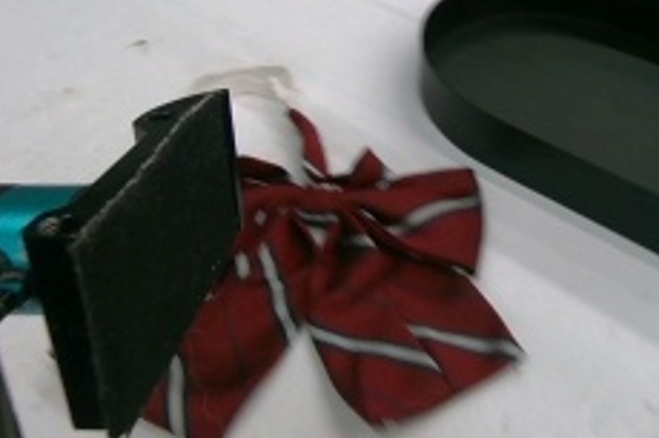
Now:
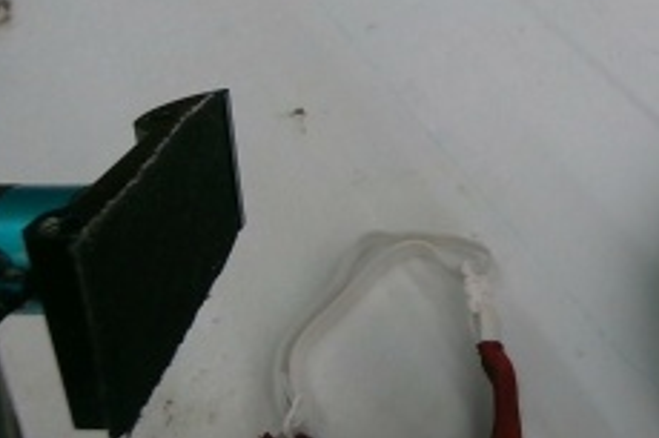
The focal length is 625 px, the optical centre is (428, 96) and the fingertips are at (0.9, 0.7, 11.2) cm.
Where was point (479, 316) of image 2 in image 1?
[285, 101]
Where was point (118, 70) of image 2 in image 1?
out of view
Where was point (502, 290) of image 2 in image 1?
[301, 95]
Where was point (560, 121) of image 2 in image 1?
[331, 20]
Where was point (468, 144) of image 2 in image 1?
[269, 37]
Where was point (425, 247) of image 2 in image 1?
[244, 79]
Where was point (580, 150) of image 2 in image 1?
[347, 31]
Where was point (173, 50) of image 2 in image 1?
[30, 27]
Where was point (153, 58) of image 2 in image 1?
[14, 33]
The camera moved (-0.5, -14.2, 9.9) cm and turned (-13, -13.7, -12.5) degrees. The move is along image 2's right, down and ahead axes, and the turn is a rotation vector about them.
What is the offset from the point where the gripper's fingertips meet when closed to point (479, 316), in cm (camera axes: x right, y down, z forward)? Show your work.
Same point in image 1: (285, 101)
Lens distortion: small
Without the rotation = (285, 101) rotated by (13, 13.7, 12.5) degrees = (452, -56)
Shift in y = -56 - 316 = -372 px
Pixels from centre = -56 - 96 = -152 px
Depth = (focal length * move down - pixels from centre * move ahead) / shift = (625 * (-14.2) - (-152) * 9.9) / (-372) = (-8875 - (-1504.8)) / (-372) = -7370.2 / (-372) = 19.8 cm
Right of the camera = (x - centre x) * depth / focal length = (479 - 428) * 19.8 / 625 = 1.6 cm
Down from the camera = (y - centre y) * depth / focal length = (316 - 96) * 19.8 / 625 = 7.0 cm
Offset = (right, down, depth) - fingertips = (1.6, 7.0, 19.8) - (0.9, 0.7, 11.2) = (0.7, 6.3, 8.6) cm
If I closed now, would that point be between the fingertips? no
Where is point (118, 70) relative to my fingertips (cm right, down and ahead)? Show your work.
Same point in image 1: out of view, so can't triangulate
Estimated depth: about 26.7 cm
Right of the camera = (x - centre x) * depth / focal length = (118 - 428) * 26.7 / 625 = -13.2 cm
Down from the camera = (y - centre y) * depth / focal length = (70 - 96) * 26.7 / 625 = -1.1 cm
Offset = (right, down, depth) - fingertips = (-13.2, -1.1, 26.7) - (0.9, 0.7, 11.2) = (-14.1, -1.8, 15.5) cm
If I closed now, would that point be between the fingertips? no
